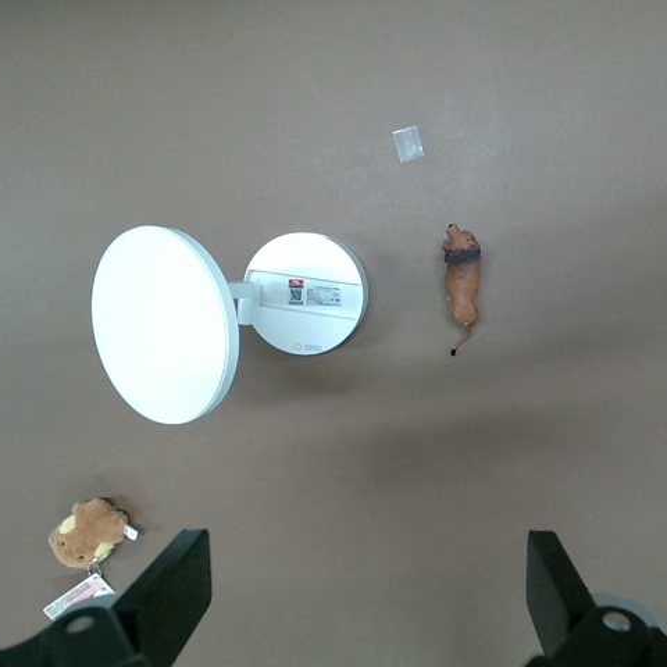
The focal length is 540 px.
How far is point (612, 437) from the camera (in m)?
0.55
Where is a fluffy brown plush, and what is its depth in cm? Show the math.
Location: (88, 534)
Edges: (71, 515), (109, 554)
Apparent size = sqrt((109 - 71)^2 + (554 - 515)^2) = 54 px
Physical size ≈ 5.9 cm
Distance from the camera = focal length * physical size / apparent size = 540 * 5.9 / 54 = 59.0 cm
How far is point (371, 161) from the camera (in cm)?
52.2
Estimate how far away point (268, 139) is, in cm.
52.5
